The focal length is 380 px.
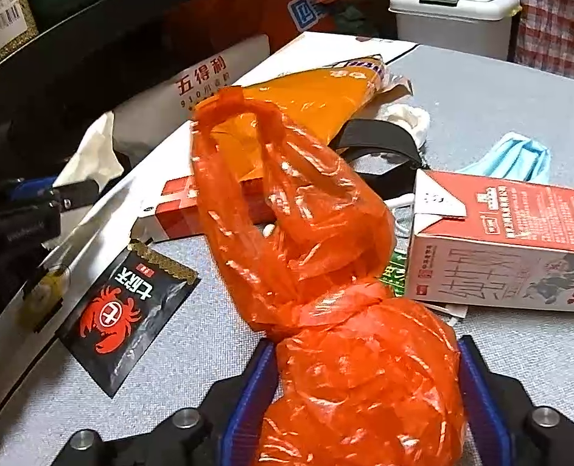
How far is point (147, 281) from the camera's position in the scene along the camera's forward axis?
218 millimetres

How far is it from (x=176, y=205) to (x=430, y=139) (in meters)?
0.185

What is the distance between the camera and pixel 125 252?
0.243 meters

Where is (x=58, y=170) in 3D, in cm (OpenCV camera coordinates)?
(-27.6, -7.5, 38.1)

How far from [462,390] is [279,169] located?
0.298 ft

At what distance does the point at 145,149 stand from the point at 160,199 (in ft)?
0.657

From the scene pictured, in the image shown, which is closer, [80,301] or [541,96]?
[80,301]

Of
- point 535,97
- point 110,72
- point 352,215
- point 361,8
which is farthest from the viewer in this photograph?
point 361,8

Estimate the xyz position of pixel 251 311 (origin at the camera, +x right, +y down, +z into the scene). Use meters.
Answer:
(-0.011, 0.024, 0.115)

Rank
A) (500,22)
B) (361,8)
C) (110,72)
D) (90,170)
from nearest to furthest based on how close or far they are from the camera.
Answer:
(90,170), (110,72), (500,22), (361,8)

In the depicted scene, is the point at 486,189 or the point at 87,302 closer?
the point at 486,189

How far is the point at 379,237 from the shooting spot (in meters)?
0.123

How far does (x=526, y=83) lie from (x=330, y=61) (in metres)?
0.212

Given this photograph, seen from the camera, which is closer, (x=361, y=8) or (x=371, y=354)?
(x=371, y=354)

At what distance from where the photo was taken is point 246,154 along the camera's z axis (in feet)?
0.693

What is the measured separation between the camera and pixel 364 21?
694mm

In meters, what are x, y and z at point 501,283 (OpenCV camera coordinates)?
(0.087, 0.020, 0.133)

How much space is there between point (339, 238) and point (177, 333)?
11.6 cm

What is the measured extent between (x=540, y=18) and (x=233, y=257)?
767 mm

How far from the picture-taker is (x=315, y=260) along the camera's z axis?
4.74 inches

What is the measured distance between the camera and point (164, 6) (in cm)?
29.5

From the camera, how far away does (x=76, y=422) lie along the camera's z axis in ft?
0.539

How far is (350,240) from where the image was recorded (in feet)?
0.397
